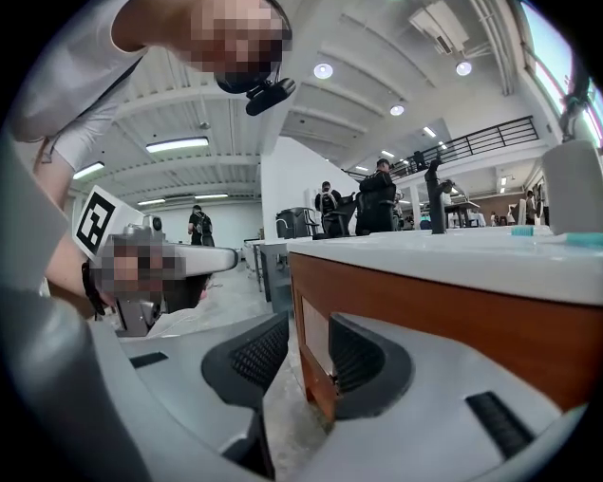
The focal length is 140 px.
What's the extra depth of the point at 371,119 beyond the point at 246,119? -> 348 centimetres
what depth is the point at 341,112 at -> 528 centimetres
Depth comparison between the point at 203,205 and the point at 312,189: which is farther? -> The point at 203,205
What's the range from the camera to the point at 184,193? -> 460 centimetres
The point at 235,216 — depth? -> 587 centimetres
How far is the point at 371,119 away from the point at 235,216? -> 832 centimetres
How far would I have to move to get from the point at 341,112 to the point at 312,189 in a straight line? -> 485 centimetres
Q: distance between the point at 246,119 and the point at 184,193? -> 437 centimetres
